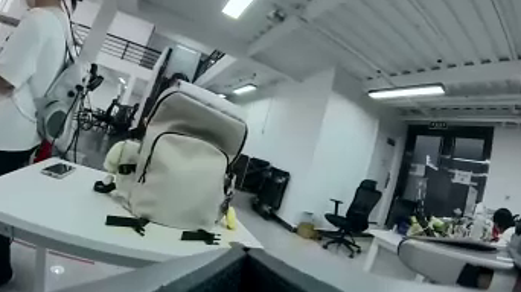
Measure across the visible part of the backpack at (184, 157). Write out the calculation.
Physical size ≈ 26.9 cm
Opposite edges: (142, 143), (227, 171)
Apparent size = √((227 − 142)² + (171 − 143)²) = 89 px
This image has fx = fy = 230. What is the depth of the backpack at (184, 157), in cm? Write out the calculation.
Depth = focal length × physical size / apparent size = 230 × 26.9 / 89 = 69.5 cm
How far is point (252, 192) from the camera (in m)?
4.360
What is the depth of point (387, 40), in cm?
258.8
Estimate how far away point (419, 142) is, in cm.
441.8
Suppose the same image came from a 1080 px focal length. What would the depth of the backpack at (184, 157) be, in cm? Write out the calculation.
Depth = focal length × physical size / apparent size = 1080 × 26.9 / 89 = 326.4 cm
